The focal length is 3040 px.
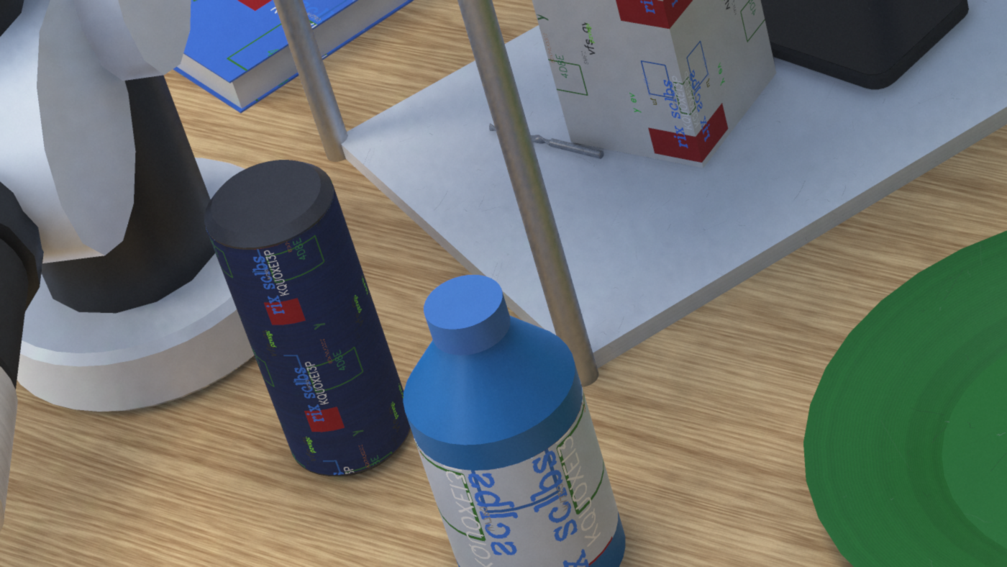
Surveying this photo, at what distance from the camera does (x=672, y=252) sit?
1313 mm

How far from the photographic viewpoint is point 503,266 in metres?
1.332

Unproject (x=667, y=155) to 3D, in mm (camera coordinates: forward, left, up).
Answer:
(1358, -73, 57)

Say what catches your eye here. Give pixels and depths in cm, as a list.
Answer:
- can (308, 316): 120.5 cm

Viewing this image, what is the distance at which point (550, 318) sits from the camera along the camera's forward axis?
1298mm

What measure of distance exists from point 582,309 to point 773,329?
84 mm

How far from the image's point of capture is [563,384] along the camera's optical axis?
44.54 inches

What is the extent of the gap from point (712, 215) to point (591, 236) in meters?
0.054

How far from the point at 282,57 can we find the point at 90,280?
0.700ft

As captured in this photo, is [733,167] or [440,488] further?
[733,167]

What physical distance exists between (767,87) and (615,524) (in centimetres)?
28.4

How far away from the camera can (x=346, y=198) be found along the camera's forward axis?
141.2cm

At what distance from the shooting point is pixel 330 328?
47.75 inches

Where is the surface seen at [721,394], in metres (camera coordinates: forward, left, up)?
(1.251, -0.090, -0.046)

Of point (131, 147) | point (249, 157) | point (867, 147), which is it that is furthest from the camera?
point (249, 157)

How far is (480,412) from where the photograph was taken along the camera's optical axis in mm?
1120

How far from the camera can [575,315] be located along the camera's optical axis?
125.1 cm

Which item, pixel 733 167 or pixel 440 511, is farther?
pixel 733 167
